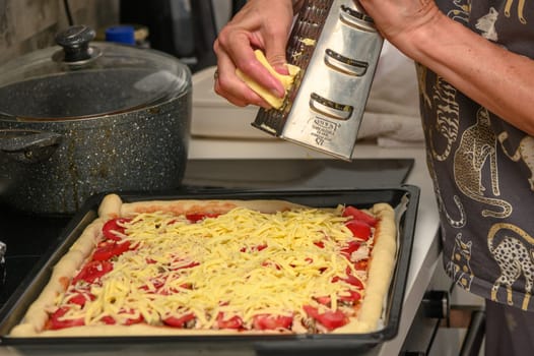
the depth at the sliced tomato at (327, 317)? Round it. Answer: 1.4 m
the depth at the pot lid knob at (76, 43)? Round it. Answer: 1.8 m
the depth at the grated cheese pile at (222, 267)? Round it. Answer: 1.5 m
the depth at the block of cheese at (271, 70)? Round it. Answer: 1.6 m
